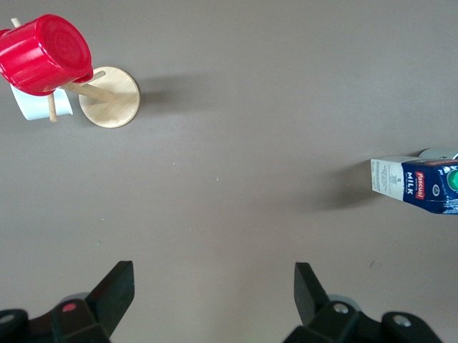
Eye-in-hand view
Is the target, the cup at <45, 53>, left or right of where the fingers are? Return JSON.
=> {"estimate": "left"}
lateral/vertical alignment correction for the dark blue printed milk carton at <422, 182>
(in inches) Return JSON. Count left and up as positive.
=> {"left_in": -12.7, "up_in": 0.9}
Estimate how much forward motion is left before the fingertips draw even with the cup at <45, 53>. (in inches) Return JSON.
=> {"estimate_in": 5.1}
How far is the dark blue printed milk carton in front of your fingers, counting only the direction they point in inches? Return JSON.
=> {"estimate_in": 11.4}
